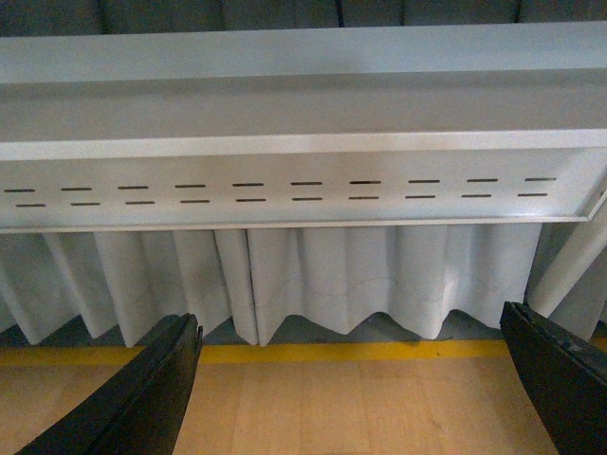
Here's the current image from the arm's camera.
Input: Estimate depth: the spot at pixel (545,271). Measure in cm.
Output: The camera is 71.3 cm from the spot at pixel (545,271).
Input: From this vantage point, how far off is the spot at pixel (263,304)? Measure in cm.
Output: Estimated at 70.1 cm.
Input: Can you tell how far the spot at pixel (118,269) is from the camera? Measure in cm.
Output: The depth is 69.9 cm.
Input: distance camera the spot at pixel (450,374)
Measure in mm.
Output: Maybe 746 mm.
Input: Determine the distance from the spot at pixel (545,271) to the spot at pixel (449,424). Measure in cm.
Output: Best guess: 33.8 cm.
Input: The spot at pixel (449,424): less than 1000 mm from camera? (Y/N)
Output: Y
